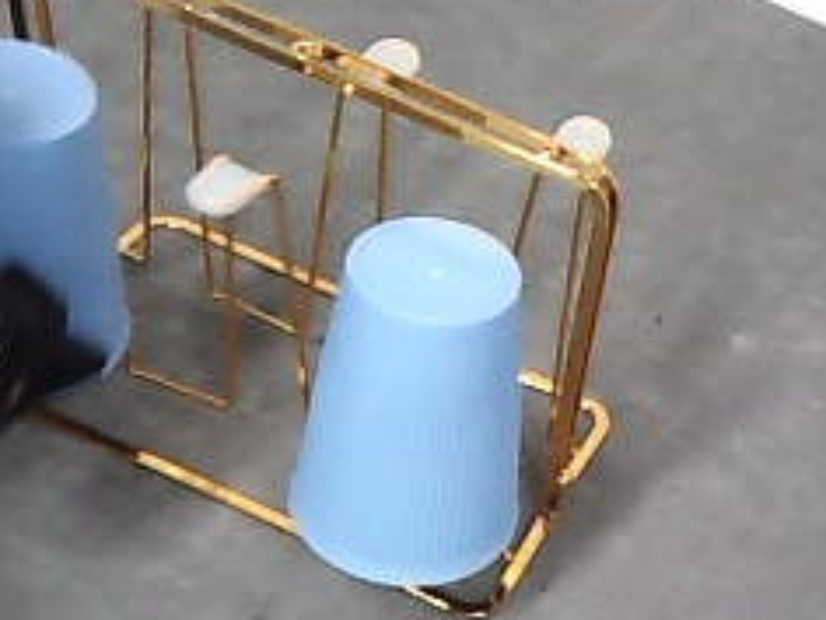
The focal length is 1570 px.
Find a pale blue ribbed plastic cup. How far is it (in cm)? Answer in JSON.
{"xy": [407, 478], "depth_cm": 51.4}
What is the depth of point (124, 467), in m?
0.603
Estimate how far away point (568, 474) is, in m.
0.640
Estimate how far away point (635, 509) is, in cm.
63.8
